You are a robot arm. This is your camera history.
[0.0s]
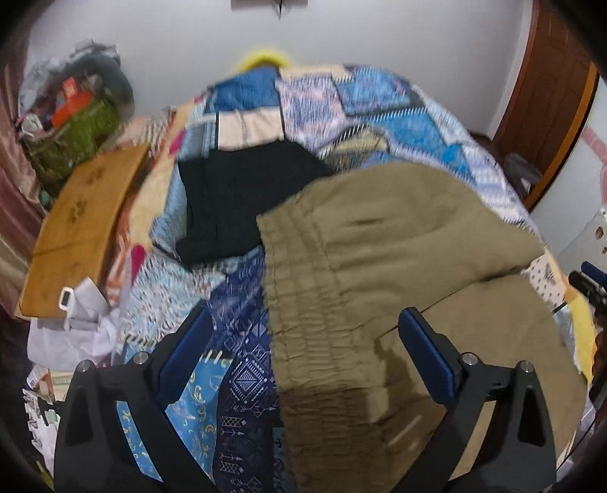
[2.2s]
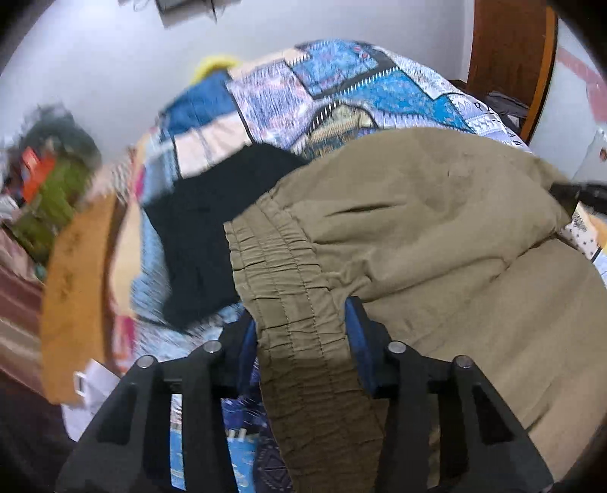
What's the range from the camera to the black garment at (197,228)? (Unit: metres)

roughly 0.309 m

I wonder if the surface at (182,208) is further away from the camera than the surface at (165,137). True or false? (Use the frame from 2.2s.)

false

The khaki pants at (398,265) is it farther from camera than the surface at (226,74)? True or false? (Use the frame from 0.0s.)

false

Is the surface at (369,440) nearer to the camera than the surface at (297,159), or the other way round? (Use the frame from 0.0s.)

the surface at (369,440)

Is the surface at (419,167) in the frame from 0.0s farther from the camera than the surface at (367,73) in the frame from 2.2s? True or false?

false

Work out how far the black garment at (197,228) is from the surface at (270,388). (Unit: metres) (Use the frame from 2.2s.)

roughly 0.265 m

